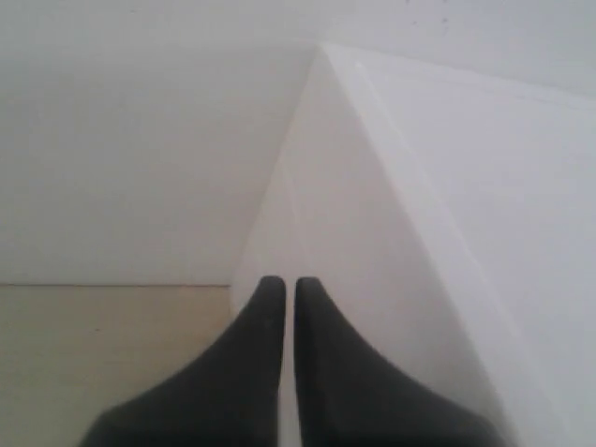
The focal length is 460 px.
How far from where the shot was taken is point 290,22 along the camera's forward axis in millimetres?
263

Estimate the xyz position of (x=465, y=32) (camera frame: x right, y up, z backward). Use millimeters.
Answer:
(107, 122, -293)

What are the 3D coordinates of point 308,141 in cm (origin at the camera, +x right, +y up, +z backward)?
(0.7, 5.1, -28.5)

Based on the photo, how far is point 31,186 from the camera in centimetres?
30.9

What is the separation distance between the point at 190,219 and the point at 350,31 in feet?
0.601

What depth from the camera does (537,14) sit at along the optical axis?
11.57 inches

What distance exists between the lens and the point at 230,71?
10.94 inches

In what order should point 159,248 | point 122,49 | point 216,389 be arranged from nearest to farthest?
point 216,389 → point 122,49 → point 159,248

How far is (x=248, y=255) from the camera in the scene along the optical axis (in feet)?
1.279

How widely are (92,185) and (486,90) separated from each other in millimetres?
274

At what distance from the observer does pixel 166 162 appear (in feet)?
1.039

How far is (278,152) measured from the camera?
0.330 metres

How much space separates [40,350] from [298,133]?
0.251 metres

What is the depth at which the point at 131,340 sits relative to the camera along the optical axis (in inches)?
14.72

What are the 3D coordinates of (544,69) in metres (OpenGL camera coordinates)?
(0.176, 0.110, -0.328)

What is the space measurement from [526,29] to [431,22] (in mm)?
69

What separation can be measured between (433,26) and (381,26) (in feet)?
0.113

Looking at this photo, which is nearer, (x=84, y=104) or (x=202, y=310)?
(x=84, y=104)

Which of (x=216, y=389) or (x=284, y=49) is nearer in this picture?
(x=216, y=389)

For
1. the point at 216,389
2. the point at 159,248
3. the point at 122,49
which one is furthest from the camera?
the point at 159,248

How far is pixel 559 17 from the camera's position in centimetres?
29.9

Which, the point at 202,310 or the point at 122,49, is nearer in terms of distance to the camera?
the point at 122,49

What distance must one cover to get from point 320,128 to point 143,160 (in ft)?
0.416
